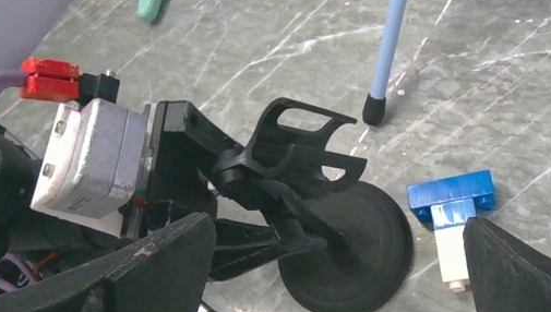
blue-white block pixel - x=451, y=212
